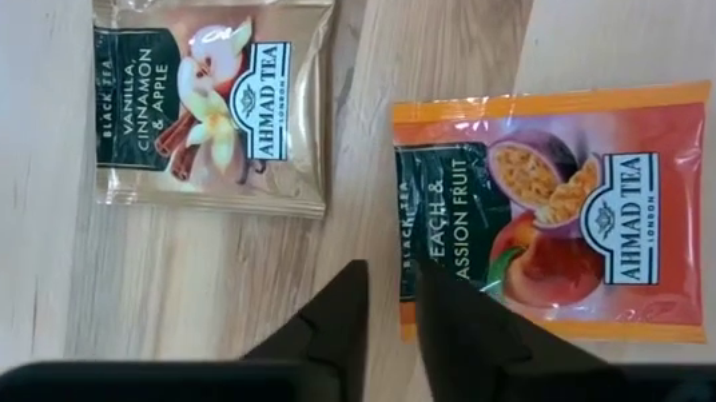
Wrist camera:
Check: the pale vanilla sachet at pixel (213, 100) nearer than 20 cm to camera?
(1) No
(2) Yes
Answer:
2
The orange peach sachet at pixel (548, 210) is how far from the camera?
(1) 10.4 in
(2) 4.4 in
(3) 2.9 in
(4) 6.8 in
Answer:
2
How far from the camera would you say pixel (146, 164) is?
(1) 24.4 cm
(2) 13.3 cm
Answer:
2
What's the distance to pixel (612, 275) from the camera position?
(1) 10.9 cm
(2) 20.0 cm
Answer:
1
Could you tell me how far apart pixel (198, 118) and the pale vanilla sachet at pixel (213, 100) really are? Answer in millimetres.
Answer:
7 mm
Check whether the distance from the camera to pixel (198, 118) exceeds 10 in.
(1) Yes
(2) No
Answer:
2
